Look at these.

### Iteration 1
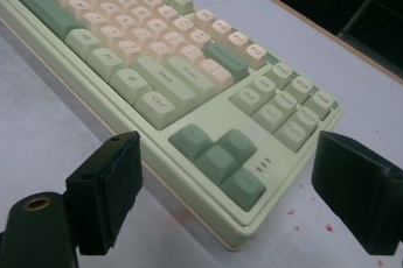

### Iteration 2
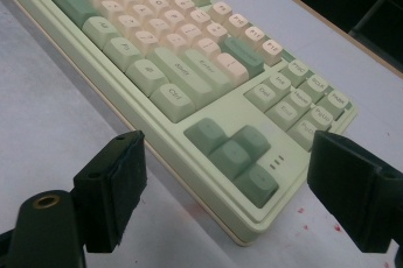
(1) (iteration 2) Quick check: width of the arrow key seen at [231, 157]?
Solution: 1.6cm.
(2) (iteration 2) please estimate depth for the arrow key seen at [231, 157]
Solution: 13.2cm.
